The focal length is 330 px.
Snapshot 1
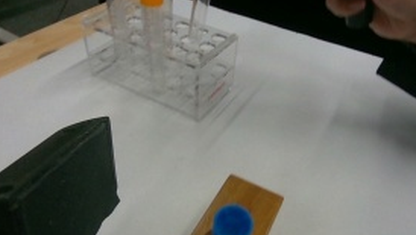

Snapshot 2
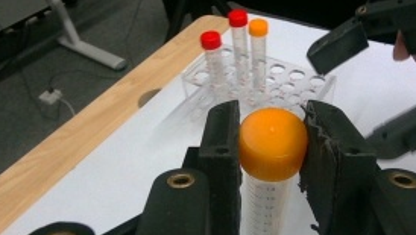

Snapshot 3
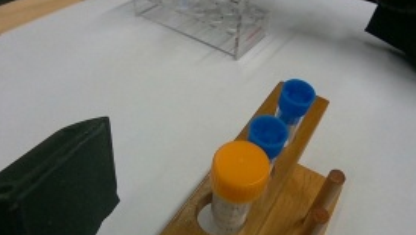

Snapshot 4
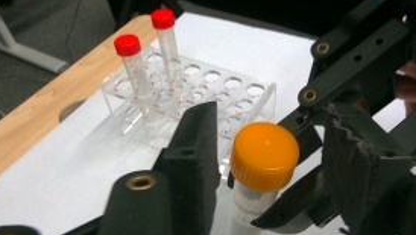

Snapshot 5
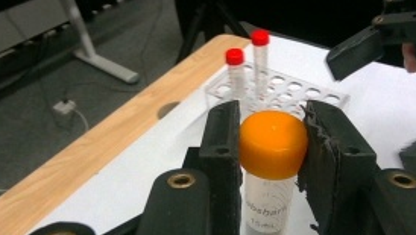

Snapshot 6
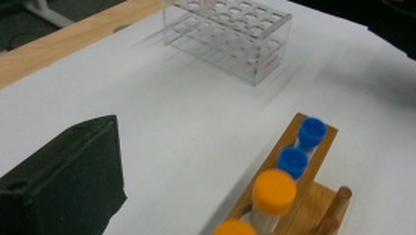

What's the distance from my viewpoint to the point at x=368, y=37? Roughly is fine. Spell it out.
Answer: fifty-three centimetres
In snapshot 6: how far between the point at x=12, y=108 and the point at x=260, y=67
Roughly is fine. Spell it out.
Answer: twenty-nine centimetres
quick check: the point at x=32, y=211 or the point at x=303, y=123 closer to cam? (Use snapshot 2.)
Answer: the point at x=303, y=123
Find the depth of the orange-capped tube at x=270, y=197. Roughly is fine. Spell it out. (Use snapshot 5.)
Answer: ten centimetres
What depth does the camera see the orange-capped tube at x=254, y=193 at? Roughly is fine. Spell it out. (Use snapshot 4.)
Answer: eleven centimetres
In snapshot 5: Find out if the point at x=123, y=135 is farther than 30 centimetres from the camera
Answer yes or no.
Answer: yes
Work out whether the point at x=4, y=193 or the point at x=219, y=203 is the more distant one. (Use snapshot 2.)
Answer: the point at x=4, y=193
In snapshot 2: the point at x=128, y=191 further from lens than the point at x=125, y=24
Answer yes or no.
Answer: no
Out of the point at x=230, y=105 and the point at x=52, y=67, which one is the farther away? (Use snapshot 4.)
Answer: the point at x=52, y=67
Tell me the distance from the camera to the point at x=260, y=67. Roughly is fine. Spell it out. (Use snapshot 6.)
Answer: forty-two centimetres
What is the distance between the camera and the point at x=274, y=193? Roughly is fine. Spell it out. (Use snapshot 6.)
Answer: sixteen centimetres
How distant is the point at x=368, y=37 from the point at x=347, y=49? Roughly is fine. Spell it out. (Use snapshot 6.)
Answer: seven centimetres
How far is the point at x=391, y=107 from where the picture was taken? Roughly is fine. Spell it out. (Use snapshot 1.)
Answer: thirty-nine centimetres
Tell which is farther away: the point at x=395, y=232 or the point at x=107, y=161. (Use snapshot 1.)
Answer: the point at x=395, y=232
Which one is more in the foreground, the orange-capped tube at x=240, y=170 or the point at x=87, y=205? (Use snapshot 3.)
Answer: the point at x=87, y=205
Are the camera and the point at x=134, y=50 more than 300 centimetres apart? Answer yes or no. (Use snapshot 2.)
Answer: no
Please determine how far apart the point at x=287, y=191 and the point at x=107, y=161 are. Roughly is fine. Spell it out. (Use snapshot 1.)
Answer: twenty-four centimetres
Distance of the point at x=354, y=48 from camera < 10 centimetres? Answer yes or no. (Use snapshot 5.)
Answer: no
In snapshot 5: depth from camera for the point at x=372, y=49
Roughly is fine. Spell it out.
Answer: twenty-three centimetres
